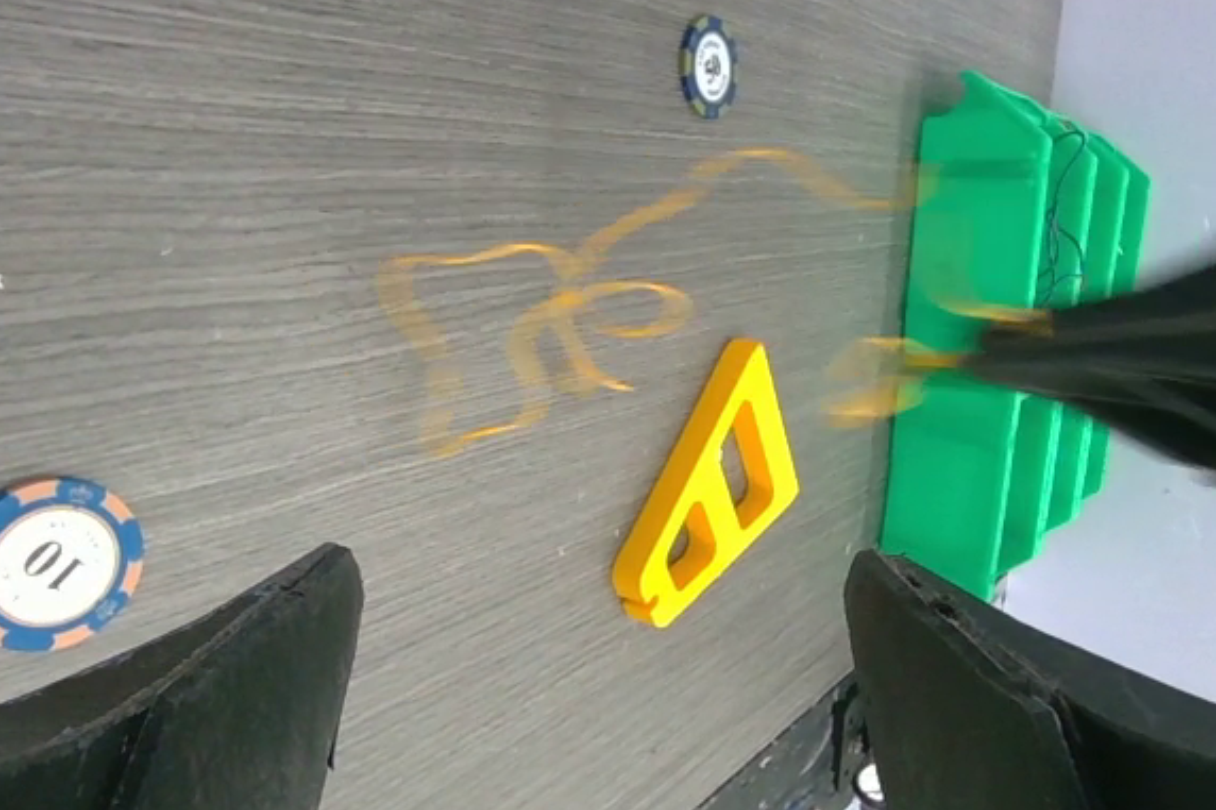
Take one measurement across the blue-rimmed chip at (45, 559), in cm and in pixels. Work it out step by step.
Actual size: about 4.0 cm
Edge pixels: (45, 479), (45, 649)
Apparent size = 649 - 479 = 170 px
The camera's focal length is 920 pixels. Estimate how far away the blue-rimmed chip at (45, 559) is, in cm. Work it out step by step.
Distance from the camera = focal length * actual size / apparent size = 920 * 4.0 / 170 = 21.6 cm
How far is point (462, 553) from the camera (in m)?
0.314
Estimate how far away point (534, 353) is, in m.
0.326
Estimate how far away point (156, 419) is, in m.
0.223
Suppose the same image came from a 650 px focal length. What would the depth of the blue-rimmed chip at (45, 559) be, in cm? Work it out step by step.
Distance from the camera = focal length * actual size / apparent size = 650 * 4.0 / 170 = 15.3 cm
